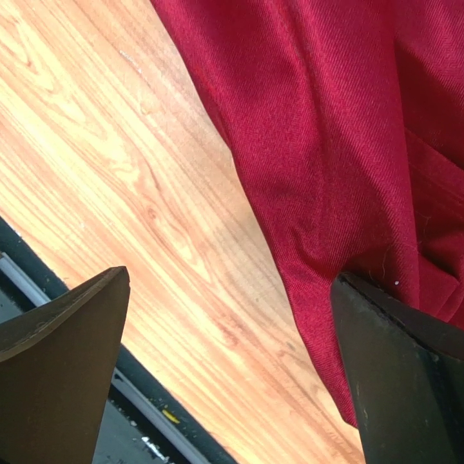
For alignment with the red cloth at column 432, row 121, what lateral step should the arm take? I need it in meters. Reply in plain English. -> Around 0.072 m to the right.
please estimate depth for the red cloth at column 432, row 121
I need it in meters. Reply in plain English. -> It's 0.147 m away.
